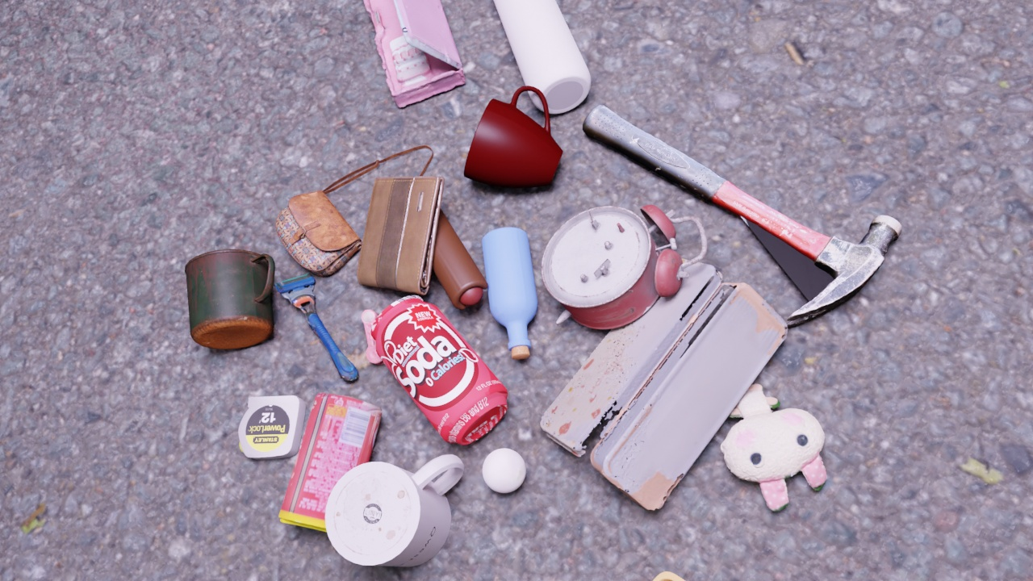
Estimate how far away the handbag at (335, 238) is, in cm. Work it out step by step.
Opposite edges: (426, 145), (315, 275)
Real size ≈ 18.9 cm
Apparent size = √((426 − 315)² + (275 − 145)²) = 171 px
Focal length ≈ 740 px
Distance = focal length × real size / apparent size = 740 × 18.9 / 171 = 81.8 cm
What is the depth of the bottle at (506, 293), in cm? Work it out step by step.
Opposite edges: (502, 227), (521, 359)
Real size ≈ 13.3 cm
Apparent size = √((521 − 502)² + (359 − 227)²) = 133 px
Distance = focal length × real size / apparent size = 740 × 13.3 / 133 = 74.0 cm
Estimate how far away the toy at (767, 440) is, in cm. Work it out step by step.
Opposite edges: (739, 401), (824, 483)
Real size ≈ 10.3 cm
Apparent size = √((824 − 739)² + (483 − 401)²) = 118 px
Distance = focal length × real size / apparent size = 740 × 10.3 / 118 = 64.6 cm
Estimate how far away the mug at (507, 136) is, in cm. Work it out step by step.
Opposite edges: (522, 85), (522, 187)
Real size ≈ 10.7 cm
Apparent size = 187 − 85 = 102 px
Distance = focal length × real size / apparent size = 740 × 10.7 / 102 = 77.6 cm
